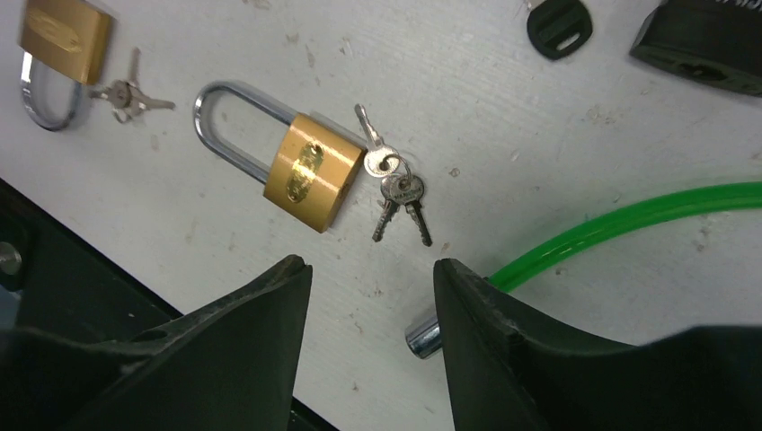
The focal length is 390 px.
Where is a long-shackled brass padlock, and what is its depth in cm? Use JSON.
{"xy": [308, 180], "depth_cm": 22.4}
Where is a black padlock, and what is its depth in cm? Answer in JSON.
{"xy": [699, 36], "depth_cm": 15.3}
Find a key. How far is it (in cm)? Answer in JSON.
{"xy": [559, 22], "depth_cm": 18.3}
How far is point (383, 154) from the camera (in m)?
0.225
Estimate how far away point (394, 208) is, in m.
0.229
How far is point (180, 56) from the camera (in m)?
0.255
